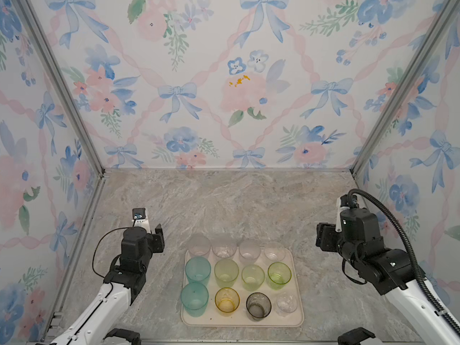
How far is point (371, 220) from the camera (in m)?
0.534
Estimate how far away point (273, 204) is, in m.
1.128
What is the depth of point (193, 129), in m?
1.122
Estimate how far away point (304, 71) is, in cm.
94.4
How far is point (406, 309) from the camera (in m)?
0.469
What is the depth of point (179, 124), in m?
1.097
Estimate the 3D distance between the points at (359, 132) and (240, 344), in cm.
95.8
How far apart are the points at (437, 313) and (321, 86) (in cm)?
80.8
